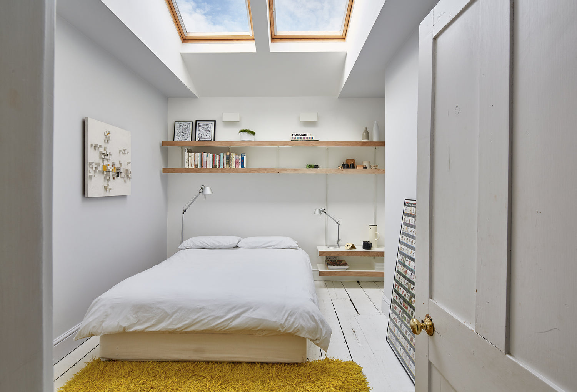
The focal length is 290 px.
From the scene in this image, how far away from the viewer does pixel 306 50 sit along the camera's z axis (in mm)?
3133

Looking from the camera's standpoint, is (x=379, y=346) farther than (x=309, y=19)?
No

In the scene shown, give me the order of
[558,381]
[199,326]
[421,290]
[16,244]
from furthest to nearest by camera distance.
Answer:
[199,326] > [421,290] > [558,381] > [16,244]

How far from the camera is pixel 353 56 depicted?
2.80m

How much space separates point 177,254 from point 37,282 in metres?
2.99

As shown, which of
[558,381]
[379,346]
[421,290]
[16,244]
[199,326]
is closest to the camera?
[16,244]

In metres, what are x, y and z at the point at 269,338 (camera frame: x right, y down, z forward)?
(-0.13, 0.94, 1.91)

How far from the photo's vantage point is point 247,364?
1923mm

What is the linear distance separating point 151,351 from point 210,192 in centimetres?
174

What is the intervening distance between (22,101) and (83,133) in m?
2.45

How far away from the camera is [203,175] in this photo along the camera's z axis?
3873mm

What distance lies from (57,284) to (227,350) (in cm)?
130

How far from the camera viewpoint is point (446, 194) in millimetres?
862

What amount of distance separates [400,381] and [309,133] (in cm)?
292

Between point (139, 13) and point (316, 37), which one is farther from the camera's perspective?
point (316, 37)

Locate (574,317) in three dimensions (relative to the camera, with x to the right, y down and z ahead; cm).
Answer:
(50, 21, 50)

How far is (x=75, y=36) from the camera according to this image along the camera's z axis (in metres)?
2.20

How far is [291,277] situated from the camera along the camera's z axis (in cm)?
234

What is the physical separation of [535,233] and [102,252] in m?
2.91

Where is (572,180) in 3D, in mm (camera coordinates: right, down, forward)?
(505, -28, 512)

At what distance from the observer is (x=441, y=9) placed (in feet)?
2.95

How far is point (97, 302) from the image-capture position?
1921 mm

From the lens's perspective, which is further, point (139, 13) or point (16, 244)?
point (139, 13)
